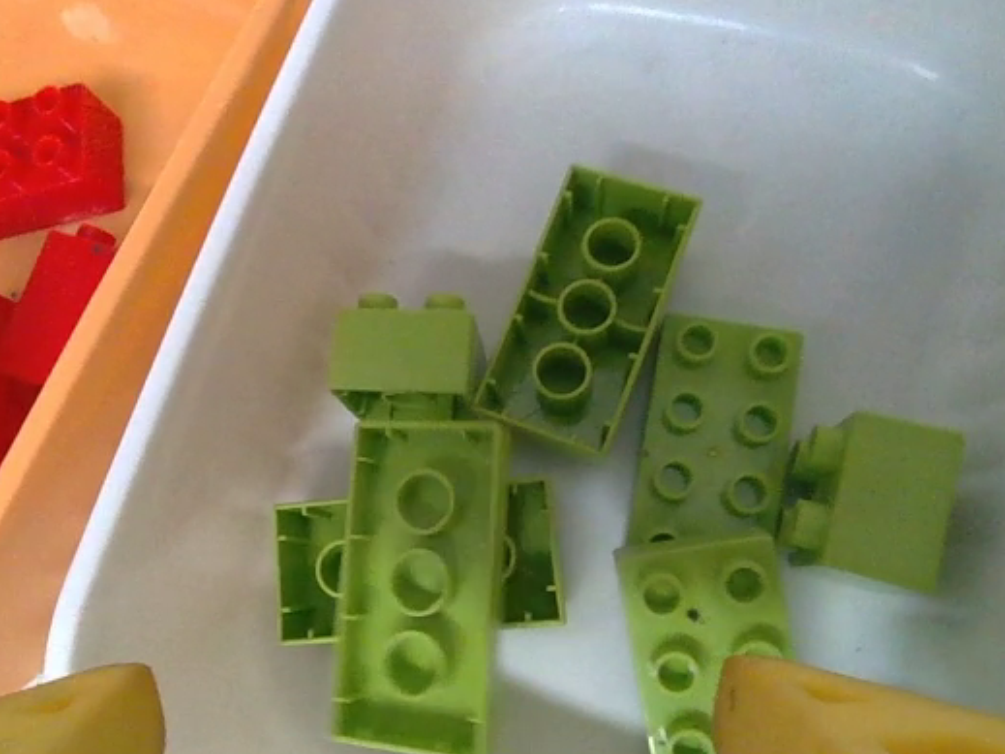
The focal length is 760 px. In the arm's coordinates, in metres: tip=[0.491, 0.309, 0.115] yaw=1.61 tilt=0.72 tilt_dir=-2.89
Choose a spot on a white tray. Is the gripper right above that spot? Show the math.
White tray: at (843, 99)
Where the gripper would land: (489, 668)
Offset right in the image ≈ 0.092 m
Offset up in the image ≈ 0.132 m
Image right, in the arm's axes = (cos(yaw), sin(yaw)) = (cos(1.61), sin(1.61)) = (-0.039, 0.999)
Image up, in the arm's axes = (-sin(yaw), cos(yaw)) = (-0.999, -0.039)
Move = offset right · image right + offset up · image up = 0.092 · (-0.039, 0.999) + 0.132 · (-0.999, -0.039) = (-0.135, 0.087) m
New position = tip + move = (0.491, 0.309) + (-0.135, 0.087) = (0.356, 0.396) m
Length of the move = √((-0.135)² + 0.087²) = 0.161 m
Lined up (within 0.02 m)? 0.161 ≥ 0.02, so no
